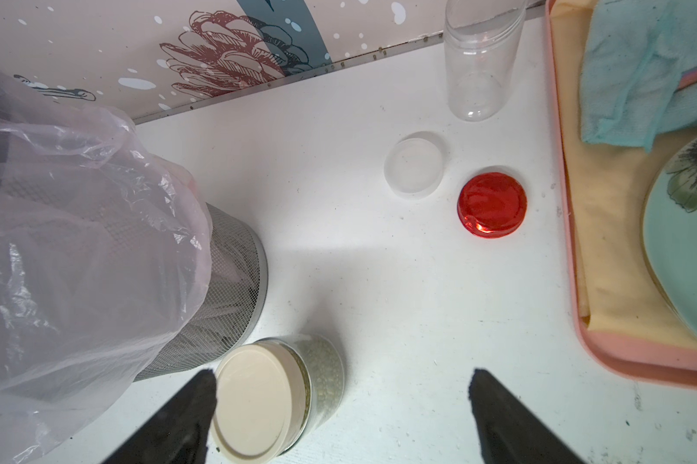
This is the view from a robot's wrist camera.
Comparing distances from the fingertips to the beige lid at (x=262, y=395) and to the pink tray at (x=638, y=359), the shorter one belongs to the beige lid.
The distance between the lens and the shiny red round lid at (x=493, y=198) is 29.8 cm.
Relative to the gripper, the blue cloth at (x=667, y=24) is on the right.
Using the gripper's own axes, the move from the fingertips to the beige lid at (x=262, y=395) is 6.2 cm left, 12.7 cm down and 8.2 cm forward.
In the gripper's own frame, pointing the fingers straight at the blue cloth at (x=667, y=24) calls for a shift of 29.3 cm right and 11.6 cm up.
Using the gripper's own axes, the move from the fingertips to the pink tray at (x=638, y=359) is 23.8 cm right, 11.2 cm down and 10.2 cm forward.
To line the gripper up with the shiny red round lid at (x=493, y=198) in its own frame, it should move 15.3 cm right and 2.8 cm down.
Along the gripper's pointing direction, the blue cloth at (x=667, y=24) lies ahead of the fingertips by 24.8 cm.
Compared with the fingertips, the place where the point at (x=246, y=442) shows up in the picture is lower.
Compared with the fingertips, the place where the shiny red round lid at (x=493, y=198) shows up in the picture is higher.
